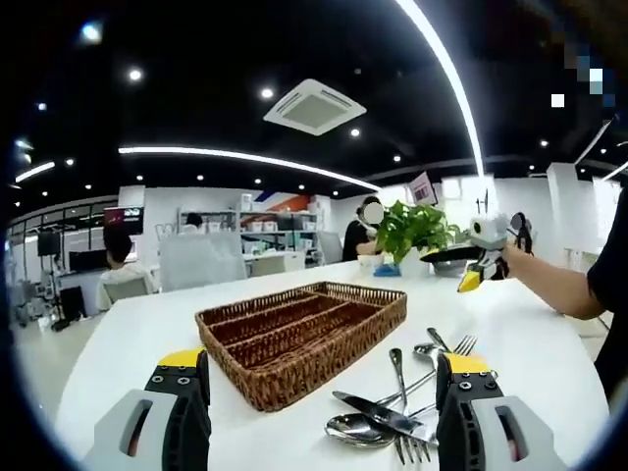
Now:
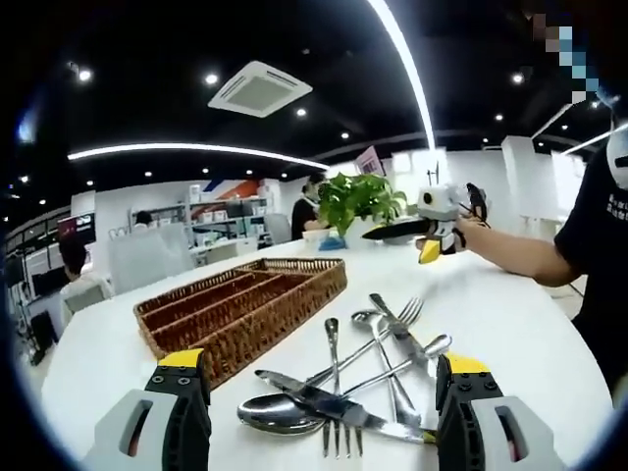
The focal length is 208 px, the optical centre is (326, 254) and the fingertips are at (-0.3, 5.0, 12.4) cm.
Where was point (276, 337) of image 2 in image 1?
[347, 361]
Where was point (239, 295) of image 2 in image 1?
[311, 319]
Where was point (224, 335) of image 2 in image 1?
[308, 358]
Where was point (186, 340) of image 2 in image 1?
[258, 356]
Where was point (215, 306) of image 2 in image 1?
[288, 327]
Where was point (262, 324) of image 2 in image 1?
[339, 350]
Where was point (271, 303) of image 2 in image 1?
[348, 332]
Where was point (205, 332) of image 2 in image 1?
[277, 350]
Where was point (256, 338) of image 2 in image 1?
[332, 361]
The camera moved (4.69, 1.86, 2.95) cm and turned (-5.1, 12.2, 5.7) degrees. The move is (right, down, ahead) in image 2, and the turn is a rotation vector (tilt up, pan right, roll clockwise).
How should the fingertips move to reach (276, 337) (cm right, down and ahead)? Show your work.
In image 1: (347, 361)
Lens distortion: too large to triangulate
Depth ≈ 23.3 cm
Right of the camera ≈ -6.0 cm
Down from the camera ≈ 10.0 cm
From the fingertips = (right, down, depth) - fingertips = (-6.0, 10.0, 23.3) - (-0.3, 5.0, 12.4) = (-5.7, 5.0, 10.9) cm
Would the fingertips close on that exact spot? no
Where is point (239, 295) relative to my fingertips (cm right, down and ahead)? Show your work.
In image 1: (311, 319)
Lens distortion: too large to triangulate
Depth ≈ 28.9 cm
Right of the camera ≈ -12.9 cm
Down from the camera ≈ 6.2 cm
From the fingertips = (right, down, depth) - fingertips = (-12.9, 6.2, 28.9) - (-0.3, 5.0, 12.4) = (-12.6, 1.2, 16.5) cm
Would the fingertips close on that exact spot? no
